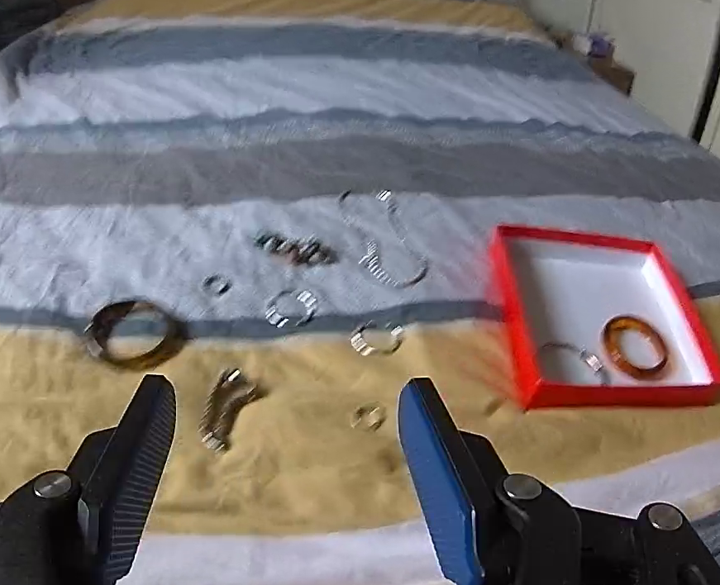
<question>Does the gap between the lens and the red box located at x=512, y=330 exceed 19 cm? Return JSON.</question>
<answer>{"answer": true}</answer>
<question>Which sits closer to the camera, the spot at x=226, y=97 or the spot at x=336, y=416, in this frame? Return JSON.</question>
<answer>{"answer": "spot at x=336, y=416"}</answer>
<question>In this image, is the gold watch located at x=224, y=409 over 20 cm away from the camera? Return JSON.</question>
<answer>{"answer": true}</answer>
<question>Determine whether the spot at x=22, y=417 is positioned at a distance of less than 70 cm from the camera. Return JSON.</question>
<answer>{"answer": true}</answer>
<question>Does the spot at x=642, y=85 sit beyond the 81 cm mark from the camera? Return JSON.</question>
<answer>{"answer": true}</answer>
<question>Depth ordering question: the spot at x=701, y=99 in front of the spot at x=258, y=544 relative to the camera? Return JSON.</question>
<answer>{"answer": false}</answer>
